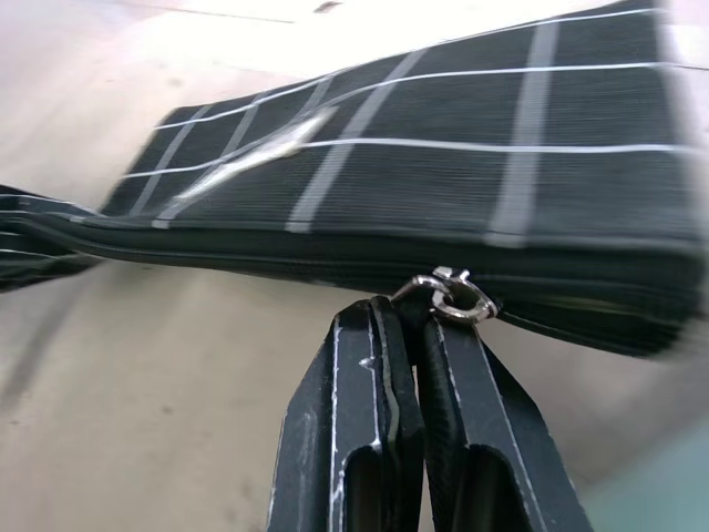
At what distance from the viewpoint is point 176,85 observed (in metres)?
0.246

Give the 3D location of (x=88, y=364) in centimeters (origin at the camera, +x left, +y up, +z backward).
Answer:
(9.5, -3.6, -15.8)

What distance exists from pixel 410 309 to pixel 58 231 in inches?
5.04

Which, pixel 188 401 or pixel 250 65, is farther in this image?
pixel 250 65

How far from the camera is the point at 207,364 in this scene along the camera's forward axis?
143 millimetres

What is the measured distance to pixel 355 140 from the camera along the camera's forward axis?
11.6cm

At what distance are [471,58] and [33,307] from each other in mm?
191

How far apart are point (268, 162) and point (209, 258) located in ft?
0.109

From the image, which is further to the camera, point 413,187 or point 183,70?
point 183,70

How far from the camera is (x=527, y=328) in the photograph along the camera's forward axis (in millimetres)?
85

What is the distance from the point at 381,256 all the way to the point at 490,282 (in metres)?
0.022

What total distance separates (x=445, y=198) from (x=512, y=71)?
54mm

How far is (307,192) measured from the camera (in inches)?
4.15

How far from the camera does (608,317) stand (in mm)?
76

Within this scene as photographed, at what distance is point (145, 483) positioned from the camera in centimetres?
12.8

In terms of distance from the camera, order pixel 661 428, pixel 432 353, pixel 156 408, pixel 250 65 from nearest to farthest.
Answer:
pixel 432 353 → pixel 661 428 → pixel 156 408 → pixel 250 65

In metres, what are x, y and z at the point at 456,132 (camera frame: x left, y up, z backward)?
(-0.026, 0.032, -0.105)

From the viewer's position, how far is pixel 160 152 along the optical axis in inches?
7.41

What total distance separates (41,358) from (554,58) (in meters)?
0.202

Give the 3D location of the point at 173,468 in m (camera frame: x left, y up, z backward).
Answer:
(0.052, -0.060, -0.129)

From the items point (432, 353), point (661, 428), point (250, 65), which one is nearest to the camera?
point (432, 353)

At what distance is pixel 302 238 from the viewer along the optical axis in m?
0.097
